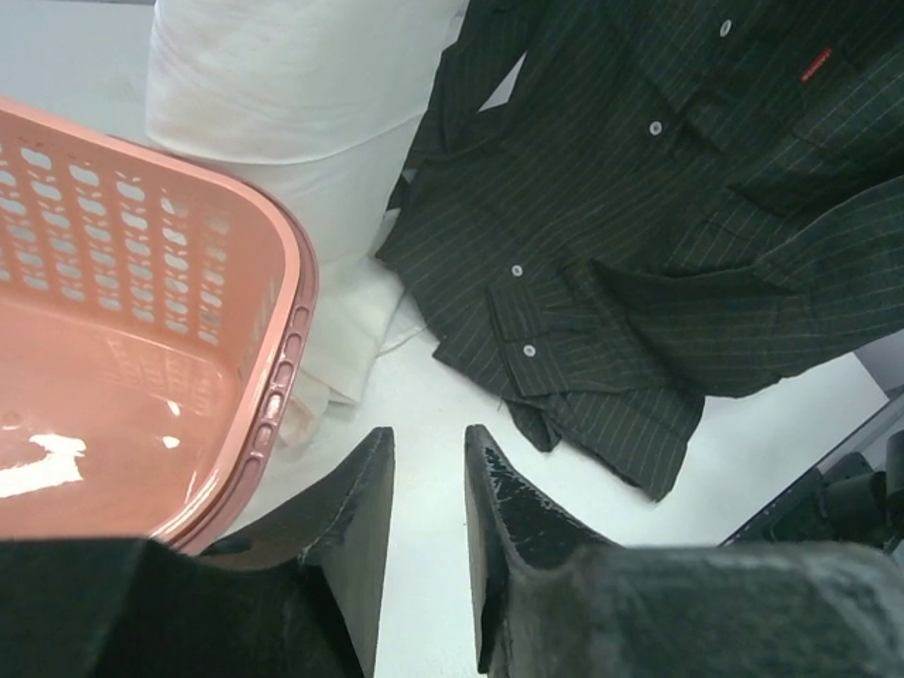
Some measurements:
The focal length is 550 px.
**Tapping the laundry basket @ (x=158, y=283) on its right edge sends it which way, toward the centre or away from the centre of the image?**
away from the centre

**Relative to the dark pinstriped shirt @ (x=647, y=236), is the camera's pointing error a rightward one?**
no

